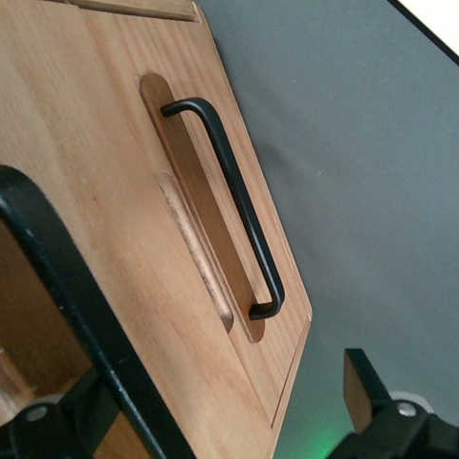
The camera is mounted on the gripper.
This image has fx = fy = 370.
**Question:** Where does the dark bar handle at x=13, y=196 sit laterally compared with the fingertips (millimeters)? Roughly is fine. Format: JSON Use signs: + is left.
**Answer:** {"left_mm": 60}

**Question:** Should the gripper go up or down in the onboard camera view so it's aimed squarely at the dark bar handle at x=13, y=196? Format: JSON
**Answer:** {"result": "up"}

